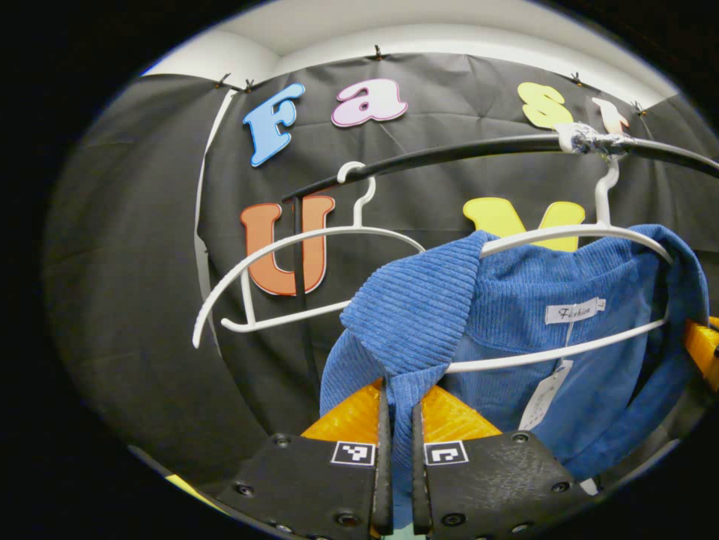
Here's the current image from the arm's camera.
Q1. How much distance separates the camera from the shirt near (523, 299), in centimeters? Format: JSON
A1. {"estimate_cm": 11.8}

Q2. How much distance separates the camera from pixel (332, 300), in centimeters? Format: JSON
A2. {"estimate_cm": 62.2}

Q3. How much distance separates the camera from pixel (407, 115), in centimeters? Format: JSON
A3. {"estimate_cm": 48.8}

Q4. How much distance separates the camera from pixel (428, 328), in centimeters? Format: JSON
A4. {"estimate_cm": 10.5}

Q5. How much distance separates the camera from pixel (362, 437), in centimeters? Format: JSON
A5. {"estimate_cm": 7.2}

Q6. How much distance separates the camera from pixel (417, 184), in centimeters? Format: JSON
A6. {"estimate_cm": 51.3}

